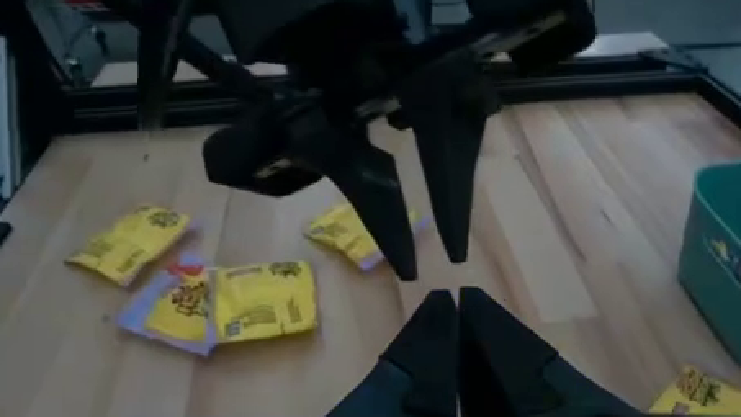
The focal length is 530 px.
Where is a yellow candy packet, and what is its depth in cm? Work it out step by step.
Position in the image: (118, 251)
Edge pixels: (98, 272), (169, 210)
Apparent span = sqrt((169 - 98)**2 + (272 - 210)**2) = 94 px
Real span ~ 7.4 cm
Distance from the camera = focal length * real span / apparent span = 530 * 7.4 / 94 = 41.7 cm
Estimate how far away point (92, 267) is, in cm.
39.7
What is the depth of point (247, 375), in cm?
33.4
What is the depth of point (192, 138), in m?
0.557
